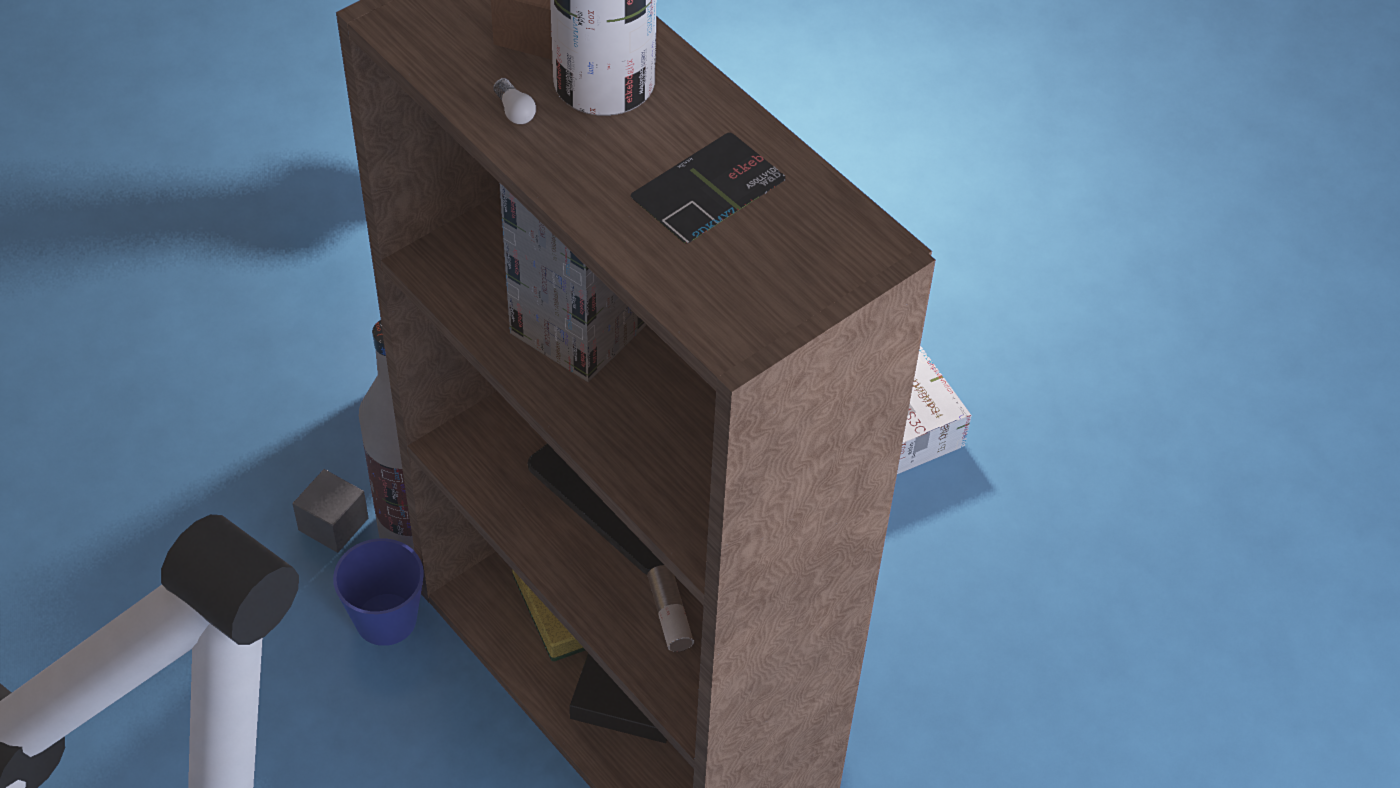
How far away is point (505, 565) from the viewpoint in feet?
6.473

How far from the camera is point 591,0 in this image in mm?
1253

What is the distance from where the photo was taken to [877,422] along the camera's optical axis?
1.368 meters

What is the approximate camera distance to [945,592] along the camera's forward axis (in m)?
1.985

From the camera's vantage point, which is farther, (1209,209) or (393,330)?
(1209,209)

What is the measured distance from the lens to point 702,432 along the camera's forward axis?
4.857ft

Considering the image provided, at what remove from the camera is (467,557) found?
1954 millimetres

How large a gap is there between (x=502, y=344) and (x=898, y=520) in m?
0.634

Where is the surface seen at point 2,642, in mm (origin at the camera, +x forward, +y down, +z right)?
(1922, 231, -648)

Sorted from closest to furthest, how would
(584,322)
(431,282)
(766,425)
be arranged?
(766,425)
(584,322)
(431,282)

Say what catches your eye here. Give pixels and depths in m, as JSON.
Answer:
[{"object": "bulb", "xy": [515, 102], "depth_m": 1.313}, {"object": "block", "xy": [330, 510], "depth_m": 1.964}]

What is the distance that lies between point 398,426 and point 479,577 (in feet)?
0.863

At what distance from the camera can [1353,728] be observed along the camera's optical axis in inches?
75.13

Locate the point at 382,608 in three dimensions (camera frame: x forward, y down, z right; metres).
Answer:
(1.951, 0.202, -0.299)

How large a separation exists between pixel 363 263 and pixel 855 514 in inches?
36.60

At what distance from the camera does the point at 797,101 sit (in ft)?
7.824

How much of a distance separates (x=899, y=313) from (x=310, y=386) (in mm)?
982

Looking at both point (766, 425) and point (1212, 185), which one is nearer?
point (766, 425)
